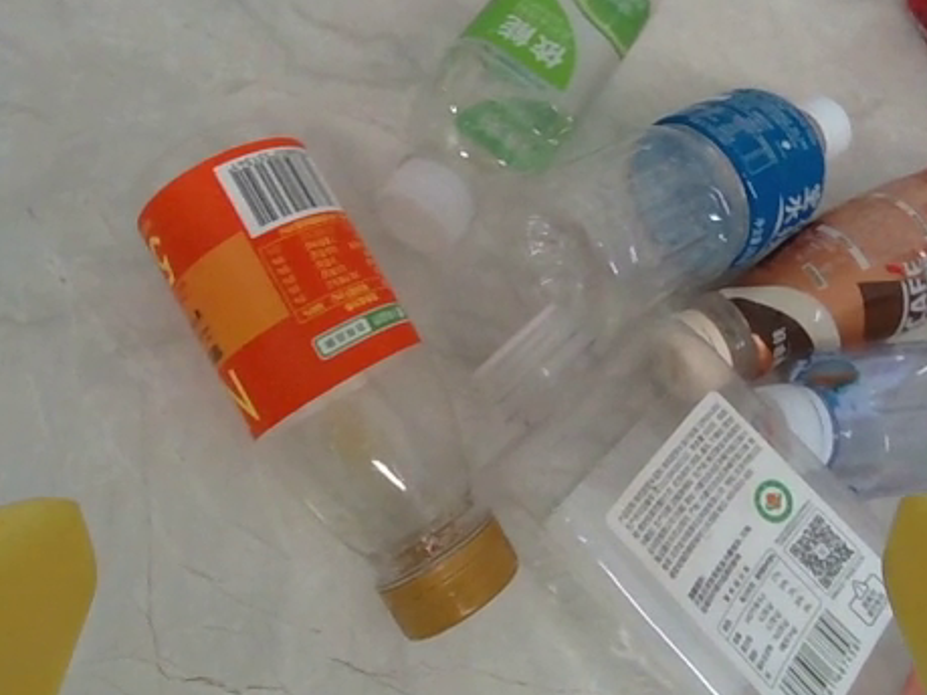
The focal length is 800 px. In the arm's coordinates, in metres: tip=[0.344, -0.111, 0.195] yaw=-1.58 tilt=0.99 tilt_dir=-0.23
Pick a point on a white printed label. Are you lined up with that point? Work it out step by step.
White printed label: at (732, 532)
Going straight down, the gripper lands at: (299, 621)
Gap right in the picture ≈ 0.121 m
Gap up in the picture ≈ 0.023 m
Picture right, in the arm's axes = (cos(yaw), sin(yaw)) = (cos(-1.58), sin(-1.58)) = (-0.009, -1.000)
Picture up, in the arm's axes = (-sin(yaw), cos(yaw)) = (1.000, -0.009)
Move = gap right × picture right + gap up × picture up = 0.121 × (-0.009, -1.000) + 0.023 × (1.000, -0.009) = (0.022, -0.121) m
New position = tip + move = (0.344, -0.111) + (0.022, -0.121) = (0.366, -0.232) m
Distance to move = √(0.022² + (-0.121)²) = 0.123 m
Lined up (within 0.02 m)? 0.123 ≥ 0.02, so no
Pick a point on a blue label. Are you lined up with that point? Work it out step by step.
Blue label: at (764, 136)
Going straight down, the gripper lands at: (299, 621)
Gap right in the picture ≈ 0.146 m
Gap up in the picture ≈ 0.161 m
Picture right, in the arm's axes = (cos(yaw), sin(yaw)) = (cos(-1.58), sin(-1.58)) = (-0.009, -1.000)
Picture up, in the arm's axes = (-sin(yaw), cos(yaw)) = (1.000, -0.009)
Move = gap right × picture right + gap up × picture up = 0.146 × (-0.009, -1.000) + 0.161 × (1.000, -0.009) = (0.160, -0.147) m
New position = tip + move = (0.344, -0.111) + (0.160, -0.147) = (0.504, -0.258) m
Distance to move = √(0.160² + (-0.147)²) = 0.217 m
Lined up (within 0.02 m)? 0.217 ≥ 0.02, so no
